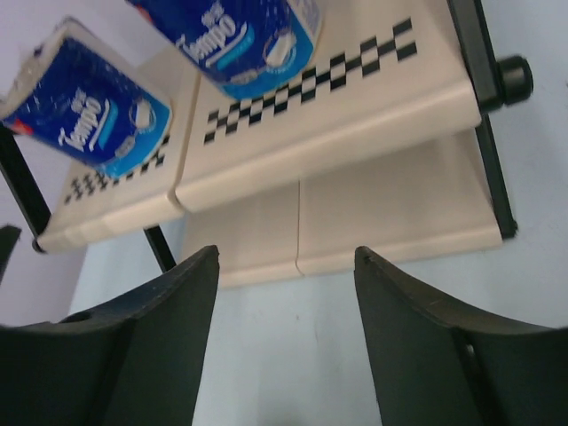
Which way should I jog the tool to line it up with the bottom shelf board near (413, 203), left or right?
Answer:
Pretty sure it's right.
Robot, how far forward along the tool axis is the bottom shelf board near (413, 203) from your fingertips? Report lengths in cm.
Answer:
About 17.7 centimetres along the axis.
